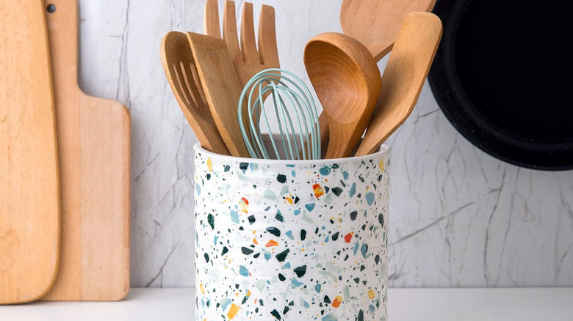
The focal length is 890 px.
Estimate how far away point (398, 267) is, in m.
0.767
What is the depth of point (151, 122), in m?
0.748
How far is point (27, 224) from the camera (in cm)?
71.6
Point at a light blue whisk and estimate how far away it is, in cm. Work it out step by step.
Position in the image: (282, 111)
Edge pixels: (257, 73), (304, 159)
Size in the image = sqrt((304 - 257)**2 + (159 - 73)**2) = 98 px
Real size ~ 6.9 cm
Distance from the camera = focal length * real size / size in the image = 890 * 6.9 / 98 = 62.7 cm
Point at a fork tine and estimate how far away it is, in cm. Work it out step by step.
Position in the image: (267, 38)
Edge pixels: (265, 4), (269, 67)
Size in the image = sqrt((269 - 265)**2 + (67 - 4)**2) = 63 px
Real size ~ 4.7 cm
Distance from the camera = focal length * real size / size in the image = 890 * 4.7 / 63 = 66.4 cm
